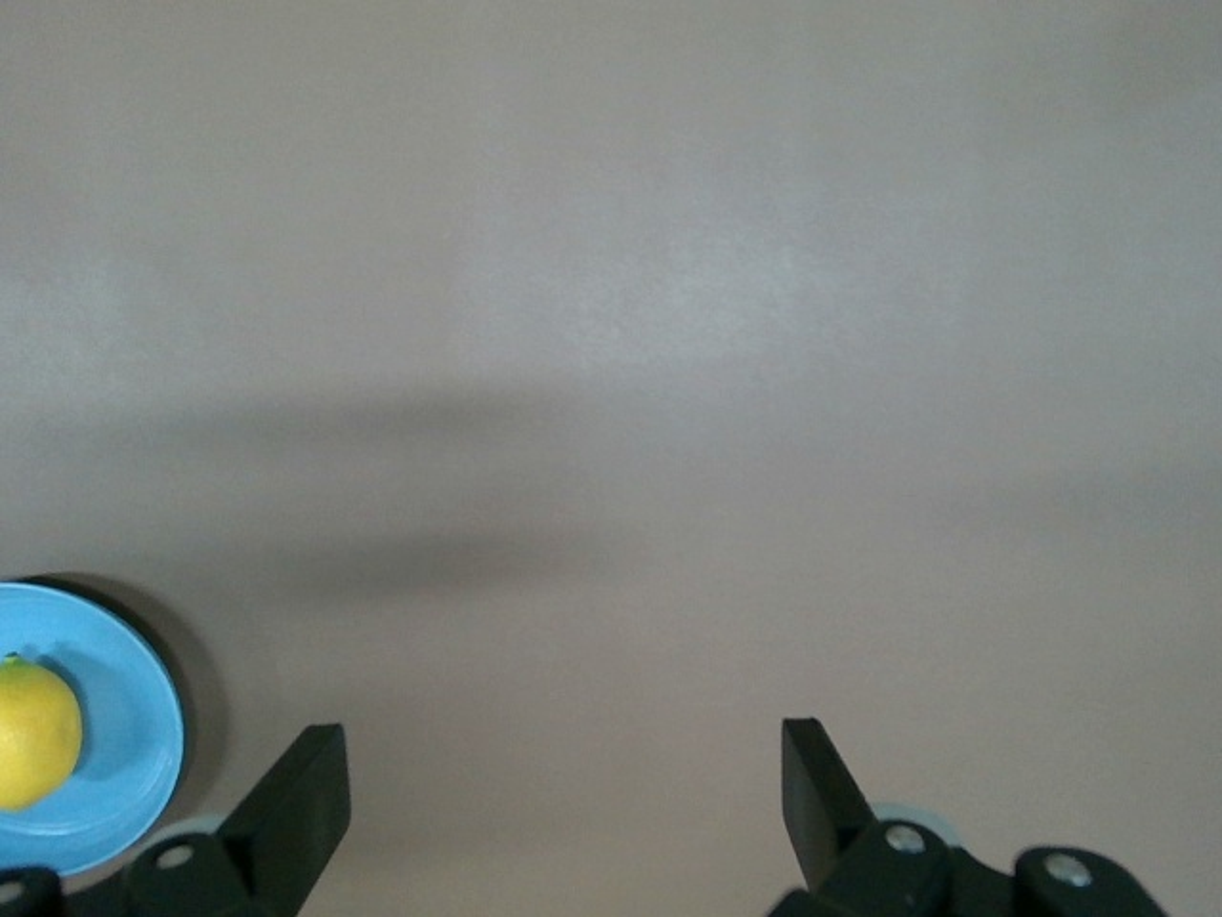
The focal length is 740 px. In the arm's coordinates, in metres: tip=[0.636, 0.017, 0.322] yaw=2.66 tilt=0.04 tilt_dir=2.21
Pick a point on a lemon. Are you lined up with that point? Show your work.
Lemon: at (41, 711)
Going straight down, the gripper lands at: (575, 487)
Error right in the image ≈ -0.324 m
Error up in the image ≈ -0.121 m
Image right, in the arm's axes = (cos(yaw), sin(yaw)) = (cos(2.66), sin(2.66)) = (-0.886, 0.463)
Image up, in the arm's axes = (-sin(yaw), cos(yaw)) = (-0.463, -0.886)
Move = error right × image right + error up × image up = -0.324 × (-0.886, 0.463) + (-0.121) × (-0.463, -0.886) = (0.343, -0.043) m
Goal = tip + move = (0.636, 0.017) + (0.343, -0.043) = (0.979, -0.026) m
Distance to move = √(0.343² + (-0.043)²) = 0.346 m
Lined up (within 0.02 m)? 0.346 ≥ 0.02, so no
